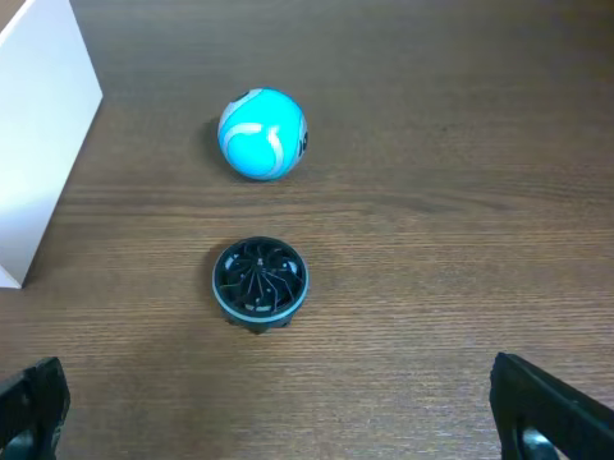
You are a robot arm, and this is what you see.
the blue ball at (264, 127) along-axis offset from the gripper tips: 0.19 m
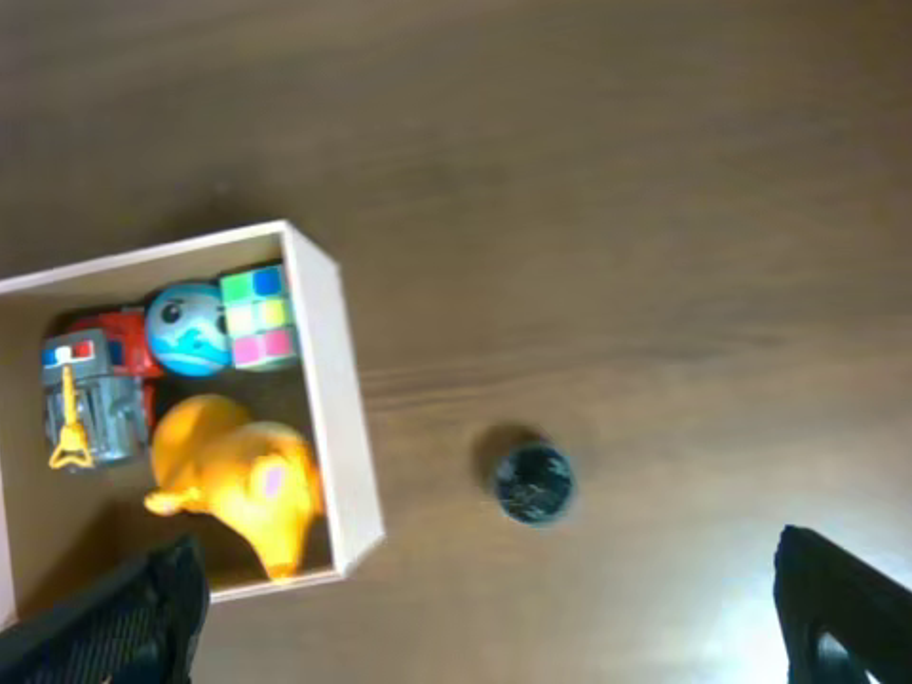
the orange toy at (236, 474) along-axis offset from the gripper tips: 0.18 m
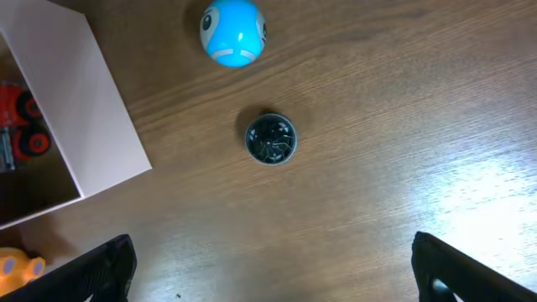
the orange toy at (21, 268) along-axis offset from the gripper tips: 0.19 m
